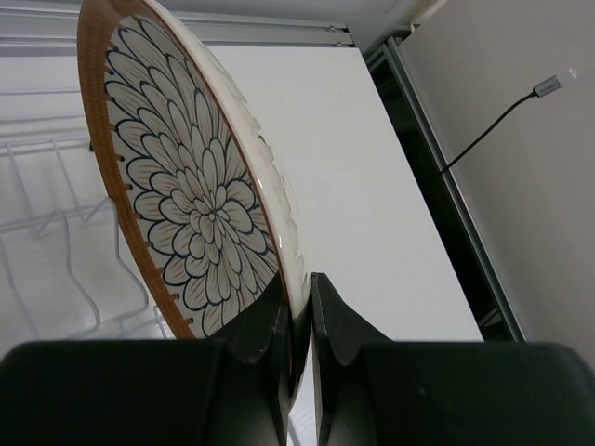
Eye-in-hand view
<question>Which of the spot at (154, 312) and the spot at (407, 294) is the camera farther from? Reply in plain English.</question>
<answer>the spot at (407, 294)</answer>
<question>Which of the spot at (154, 224) and the spot at (570, 205) is the camera farther from? Reply in plain English.</question>
<answer>the spot at (570, 205)</answer>
<question>Which of the spot at (156, 128) and the spot at (21, 173) is the camera farther from? Reply in plain English.</question>
<answer>the spot at (21, 173)</answer>
<question>How far back from the lens is the spot at (534, 271)? Use cm. Round it. Reply in plain English.</question>
<answer>Around 68 cm.</answer>
